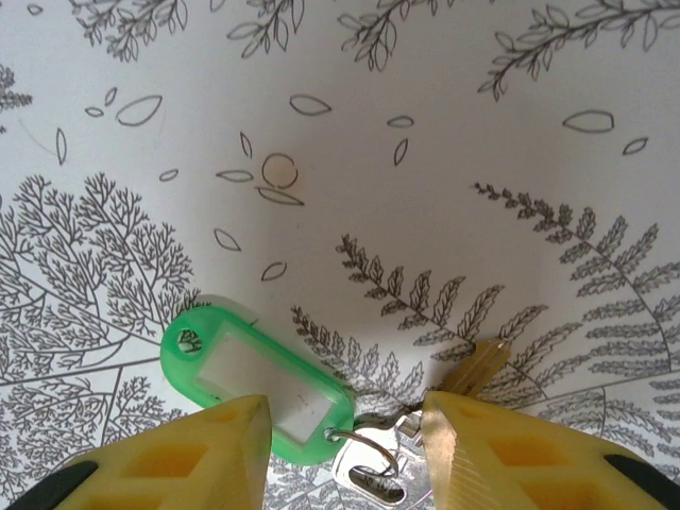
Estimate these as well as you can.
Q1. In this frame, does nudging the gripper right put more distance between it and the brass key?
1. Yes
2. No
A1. 2.

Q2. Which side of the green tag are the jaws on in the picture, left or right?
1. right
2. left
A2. 1.

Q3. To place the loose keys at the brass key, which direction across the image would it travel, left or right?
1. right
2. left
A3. 1.

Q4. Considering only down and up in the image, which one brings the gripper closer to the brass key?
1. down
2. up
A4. 2.

